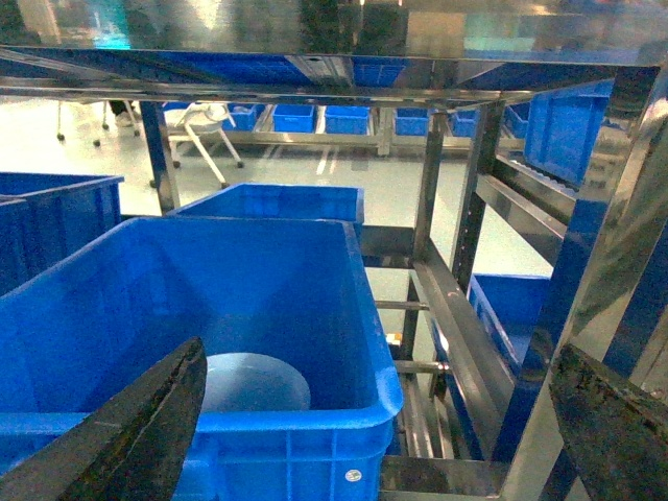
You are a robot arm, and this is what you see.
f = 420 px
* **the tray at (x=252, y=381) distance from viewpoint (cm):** 52.4
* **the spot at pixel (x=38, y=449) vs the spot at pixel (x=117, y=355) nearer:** spot at pixel (x=38, y=449)
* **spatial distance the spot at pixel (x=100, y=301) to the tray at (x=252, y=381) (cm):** 20.2
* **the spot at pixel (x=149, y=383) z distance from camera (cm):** 8.0
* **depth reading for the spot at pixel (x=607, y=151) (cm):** 26.4
